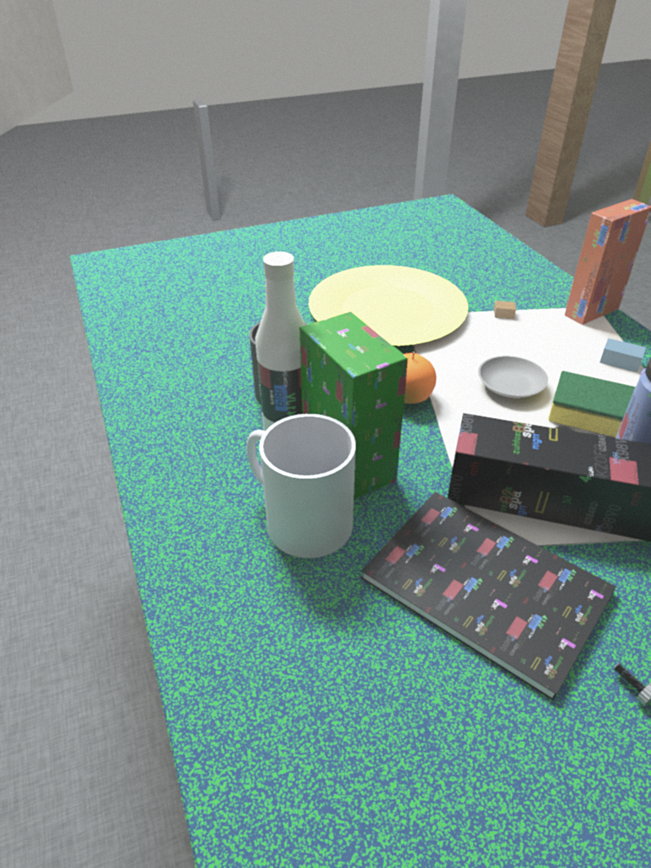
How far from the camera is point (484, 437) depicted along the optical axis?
2.212 ft

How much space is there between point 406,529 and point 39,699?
3.293ft

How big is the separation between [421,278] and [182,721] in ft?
2.570

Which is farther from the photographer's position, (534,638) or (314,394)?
(314,394)

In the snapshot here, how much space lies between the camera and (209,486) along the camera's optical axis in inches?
28.76

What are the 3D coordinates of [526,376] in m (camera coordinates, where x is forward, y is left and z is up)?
(0.874, -0.272, 0.077)

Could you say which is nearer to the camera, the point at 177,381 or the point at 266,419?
the point at 266,419

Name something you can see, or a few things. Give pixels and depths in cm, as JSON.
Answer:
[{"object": "plate", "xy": [392, 302], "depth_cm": 102.8}]

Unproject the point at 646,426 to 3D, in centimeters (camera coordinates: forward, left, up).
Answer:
(66.2, -32.8, 0.7)

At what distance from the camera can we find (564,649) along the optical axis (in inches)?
22.11

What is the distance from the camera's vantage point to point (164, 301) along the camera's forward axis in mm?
1047

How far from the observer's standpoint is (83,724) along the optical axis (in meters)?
1.254

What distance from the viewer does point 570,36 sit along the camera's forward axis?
8.411ft

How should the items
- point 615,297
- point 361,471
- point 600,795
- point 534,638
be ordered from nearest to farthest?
1. point 600,795
2. point 534,638
3. point 361,471
4. point 615,297

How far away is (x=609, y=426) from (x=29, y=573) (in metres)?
1.325

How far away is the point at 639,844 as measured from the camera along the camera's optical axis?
1.507 feet

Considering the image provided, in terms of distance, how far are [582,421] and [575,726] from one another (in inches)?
15.03

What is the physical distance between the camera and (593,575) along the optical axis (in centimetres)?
62.1
